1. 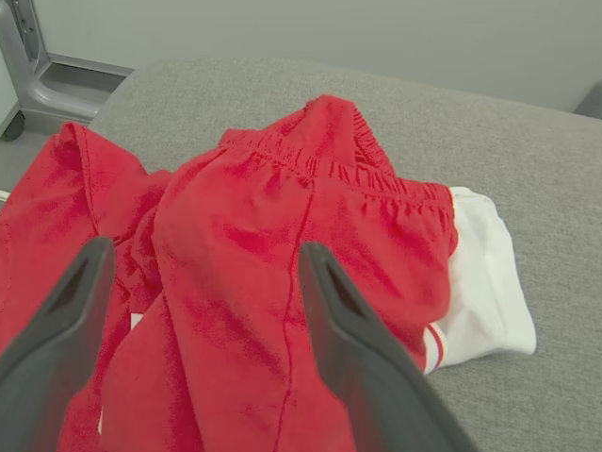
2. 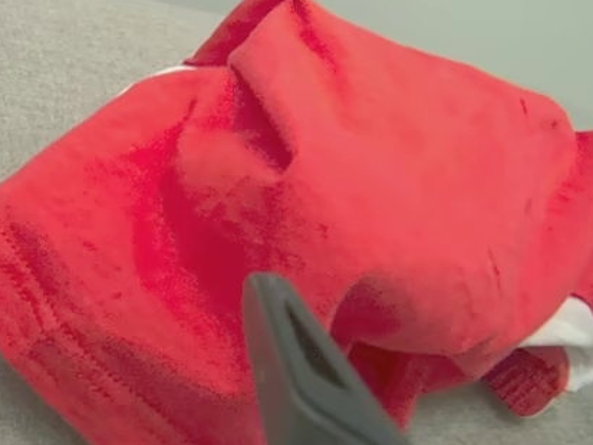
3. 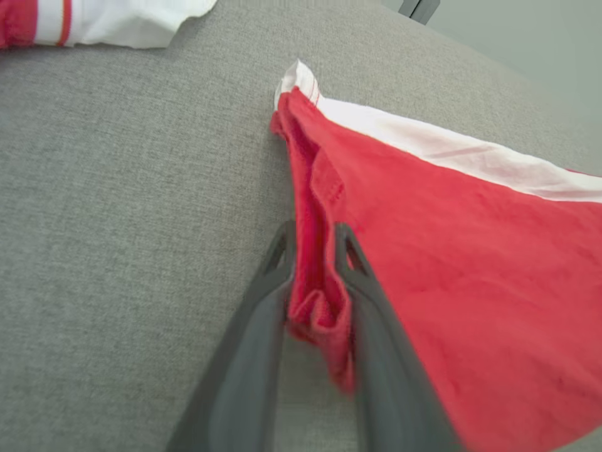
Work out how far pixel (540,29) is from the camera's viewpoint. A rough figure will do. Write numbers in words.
Sixty-four centimetres
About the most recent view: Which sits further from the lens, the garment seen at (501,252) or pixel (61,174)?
The garment seen at (501,252)
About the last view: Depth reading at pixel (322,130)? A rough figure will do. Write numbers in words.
Sixteen centimetres
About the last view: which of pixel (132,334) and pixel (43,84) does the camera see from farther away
Pixel (43,84)
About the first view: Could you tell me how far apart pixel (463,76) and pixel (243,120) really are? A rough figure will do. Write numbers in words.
Fifty-four centimetres
